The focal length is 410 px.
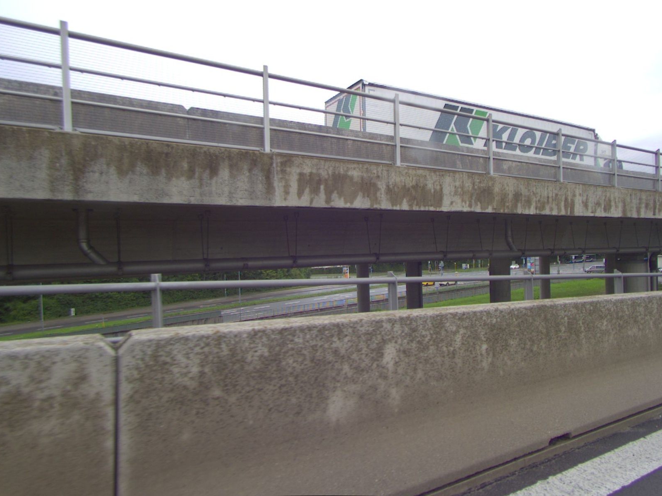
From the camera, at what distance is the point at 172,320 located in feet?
166

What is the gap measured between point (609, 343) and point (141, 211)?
6.71 metres

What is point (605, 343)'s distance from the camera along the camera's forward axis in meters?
3.80

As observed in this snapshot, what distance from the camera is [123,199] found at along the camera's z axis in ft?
14.8

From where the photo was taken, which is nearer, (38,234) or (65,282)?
(65,282)

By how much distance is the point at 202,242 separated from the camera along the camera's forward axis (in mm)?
8356

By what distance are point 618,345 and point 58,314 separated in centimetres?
8017

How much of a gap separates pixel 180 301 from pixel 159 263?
7551cm

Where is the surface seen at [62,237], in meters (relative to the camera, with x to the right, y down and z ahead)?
(-4.70, -0.18, 7.12)

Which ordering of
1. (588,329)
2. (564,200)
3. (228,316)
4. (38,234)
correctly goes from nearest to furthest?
1. (588,329)
2. (38,234)
3. (564,200)
4. (228,316)

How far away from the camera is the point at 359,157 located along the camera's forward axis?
6430 mm

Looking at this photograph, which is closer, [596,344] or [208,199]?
[596,344]

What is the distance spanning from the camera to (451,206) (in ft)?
23.4

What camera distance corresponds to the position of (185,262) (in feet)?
22.6

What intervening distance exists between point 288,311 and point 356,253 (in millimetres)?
52117

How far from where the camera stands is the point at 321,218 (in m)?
9.53

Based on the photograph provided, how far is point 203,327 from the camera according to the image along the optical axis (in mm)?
52728

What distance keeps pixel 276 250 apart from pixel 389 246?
328 centimetres

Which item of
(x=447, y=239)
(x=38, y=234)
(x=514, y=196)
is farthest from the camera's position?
(x=447, y=239)

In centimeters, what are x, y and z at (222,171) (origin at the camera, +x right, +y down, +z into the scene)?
(-135, -92, 508)

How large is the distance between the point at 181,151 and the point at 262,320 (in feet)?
178

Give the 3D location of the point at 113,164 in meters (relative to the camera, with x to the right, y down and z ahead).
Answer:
(-2.37, -0.88, 4.45)

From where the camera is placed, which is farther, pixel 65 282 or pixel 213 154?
pixel 213 154
